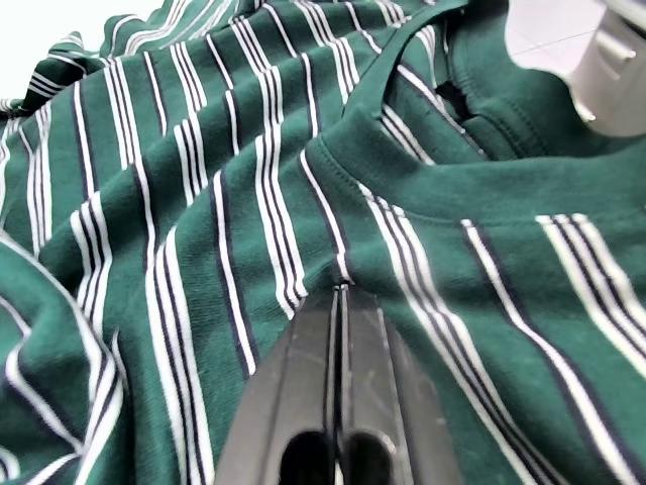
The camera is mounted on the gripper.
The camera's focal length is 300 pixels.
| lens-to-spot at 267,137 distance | 116 millimetres. |
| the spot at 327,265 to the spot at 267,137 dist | 59 millimetres. |
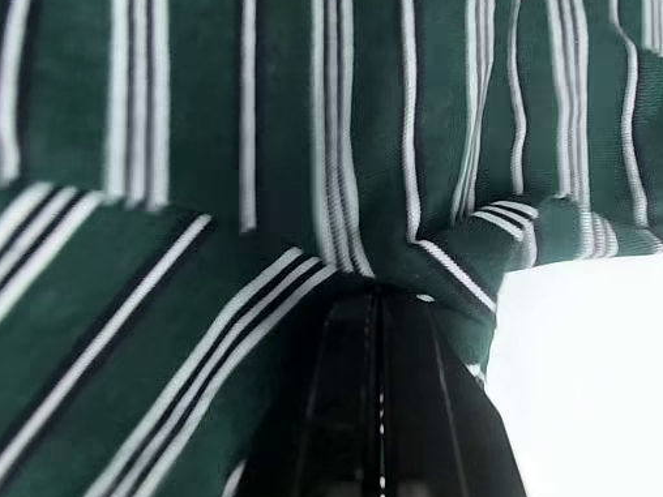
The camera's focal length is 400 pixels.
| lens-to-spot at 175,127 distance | 89 millimetres. |
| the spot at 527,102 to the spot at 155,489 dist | 140 millimetres. |
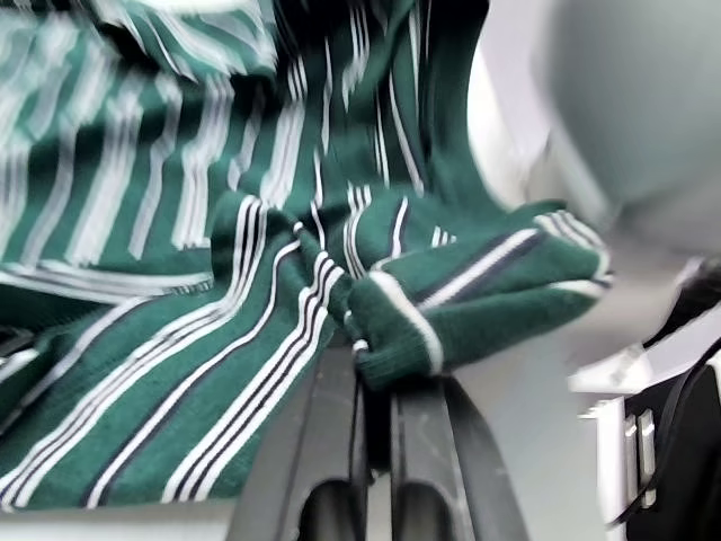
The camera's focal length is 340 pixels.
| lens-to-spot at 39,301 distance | 132 millimetres. |
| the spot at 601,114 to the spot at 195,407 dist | 174 millimetres. |
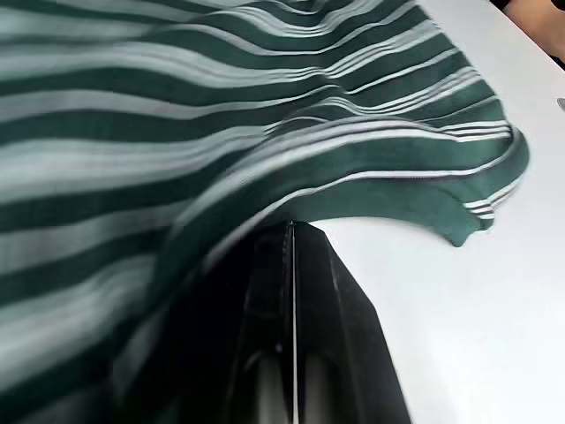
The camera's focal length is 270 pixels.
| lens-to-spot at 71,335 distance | 107 millimetres. |
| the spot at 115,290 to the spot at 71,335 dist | 23 millimetres. |
